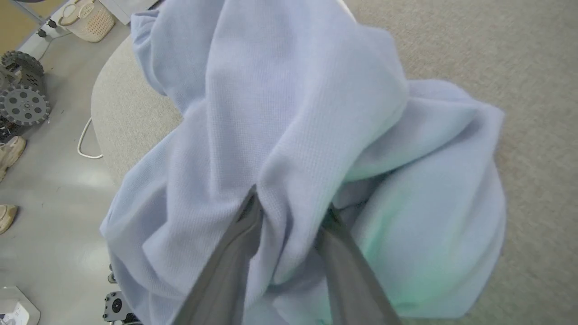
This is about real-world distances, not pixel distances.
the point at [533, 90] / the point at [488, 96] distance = 2.4 centimeters
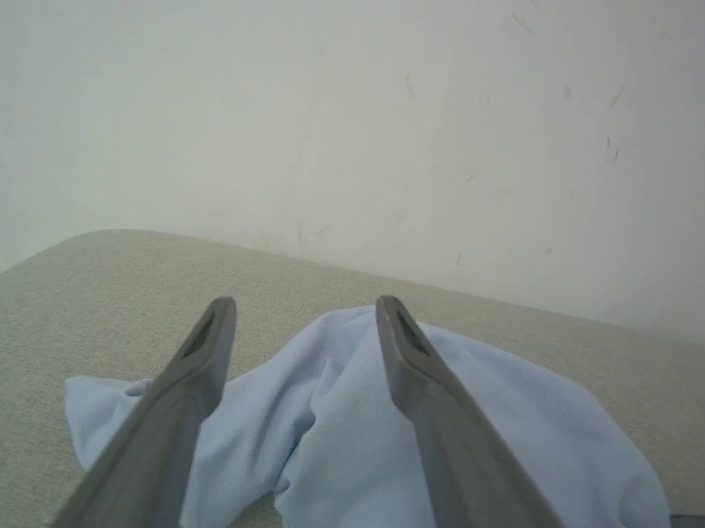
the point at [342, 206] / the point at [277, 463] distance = 45.5 centimeters
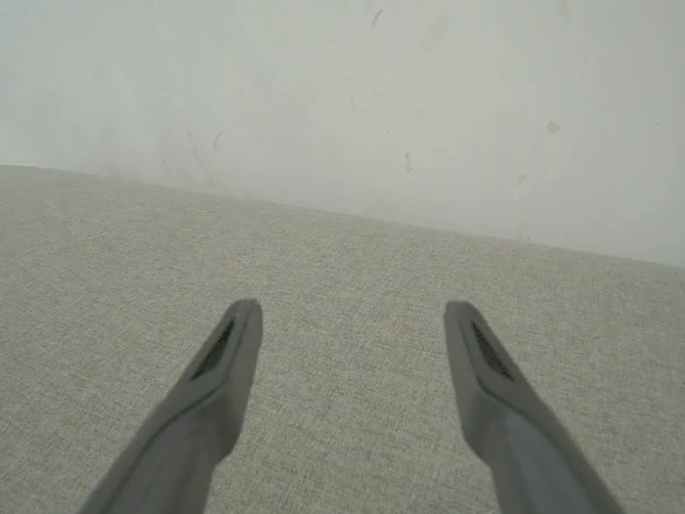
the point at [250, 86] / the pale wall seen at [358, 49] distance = 12.9 centimeters
